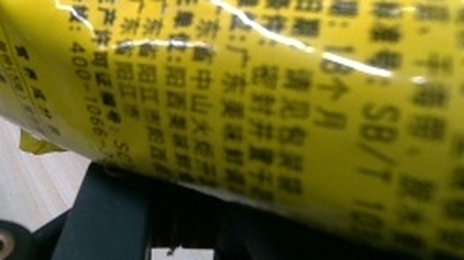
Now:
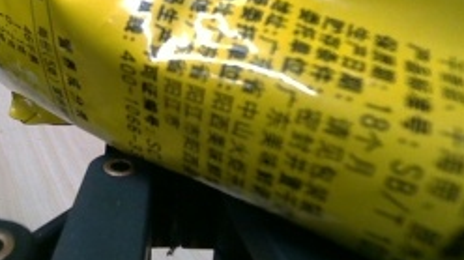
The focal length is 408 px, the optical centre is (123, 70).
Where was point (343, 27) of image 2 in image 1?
moved
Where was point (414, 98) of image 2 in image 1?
moved
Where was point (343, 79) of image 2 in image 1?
moved
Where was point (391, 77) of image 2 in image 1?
moved
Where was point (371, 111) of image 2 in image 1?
moved
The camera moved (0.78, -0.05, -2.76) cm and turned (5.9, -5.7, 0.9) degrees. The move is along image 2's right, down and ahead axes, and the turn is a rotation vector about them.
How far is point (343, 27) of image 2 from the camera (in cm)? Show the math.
In image 1: it moved, so can't triangulate
Depth by eye: about 5.3 cm
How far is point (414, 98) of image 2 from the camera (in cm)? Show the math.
In image 1: it moved, so can't triangulate
Depth by eye: about 4.8 cm
